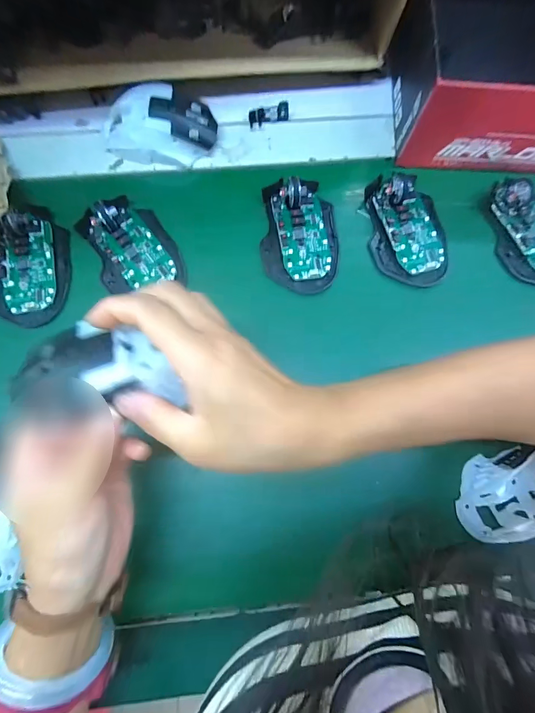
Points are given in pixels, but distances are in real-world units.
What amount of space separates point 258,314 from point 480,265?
8.80 inches

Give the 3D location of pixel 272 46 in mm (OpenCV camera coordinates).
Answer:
(5, -314, 355)

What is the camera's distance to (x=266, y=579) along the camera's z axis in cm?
28.7

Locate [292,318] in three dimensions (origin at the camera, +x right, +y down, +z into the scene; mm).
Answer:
(24, -36, 337)

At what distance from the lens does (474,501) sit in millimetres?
286

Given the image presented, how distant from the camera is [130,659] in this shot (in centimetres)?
25.9

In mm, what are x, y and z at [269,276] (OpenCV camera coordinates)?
(2, -76, 333)

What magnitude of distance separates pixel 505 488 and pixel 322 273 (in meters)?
0.233

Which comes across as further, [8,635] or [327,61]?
[327,61]

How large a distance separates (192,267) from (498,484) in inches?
12.57

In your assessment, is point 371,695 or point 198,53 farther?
point 198,53

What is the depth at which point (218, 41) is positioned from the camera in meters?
0.357

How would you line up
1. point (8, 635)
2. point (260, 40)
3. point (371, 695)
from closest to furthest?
point (371, 695) → point (8, 635) → point (260, 40)

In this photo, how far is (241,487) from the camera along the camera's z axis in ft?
1.001

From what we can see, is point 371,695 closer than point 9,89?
Yes

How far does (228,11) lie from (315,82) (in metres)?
0.108

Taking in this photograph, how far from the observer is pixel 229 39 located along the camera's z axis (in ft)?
1.167

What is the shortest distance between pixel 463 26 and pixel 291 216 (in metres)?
0.301

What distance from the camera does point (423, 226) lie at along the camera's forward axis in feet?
1.130

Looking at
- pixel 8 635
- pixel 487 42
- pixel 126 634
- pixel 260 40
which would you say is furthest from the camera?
pixel 487 42

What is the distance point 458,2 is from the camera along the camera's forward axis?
37.5 cm

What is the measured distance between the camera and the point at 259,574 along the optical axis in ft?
0.945

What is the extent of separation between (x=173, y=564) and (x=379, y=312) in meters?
0.284
